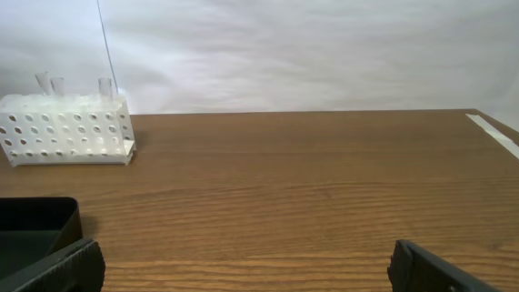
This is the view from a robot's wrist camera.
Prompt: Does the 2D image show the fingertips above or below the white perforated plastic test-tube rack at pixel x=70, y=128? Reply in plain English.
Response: In the 2D image, the fingertips are below the white perforated plastic test-tube rack at pixel x=70, y=128.

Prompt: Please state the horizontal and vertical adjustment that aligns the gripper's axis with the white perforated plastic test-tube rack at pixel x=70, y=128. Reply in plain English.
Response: In the gripper's own frame, pointing the fingers straight at the white perforated plastic test-tube rack at pixel x=70, y=128 calls for a shift of 26 cm to the left and 8 cm down.

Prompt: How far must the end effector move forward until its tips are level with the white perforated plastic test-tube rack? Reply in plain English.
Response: Moving straight along its axis, the tool tip reaches the level of the white perforated plastic test-tube rack after 33 cm.

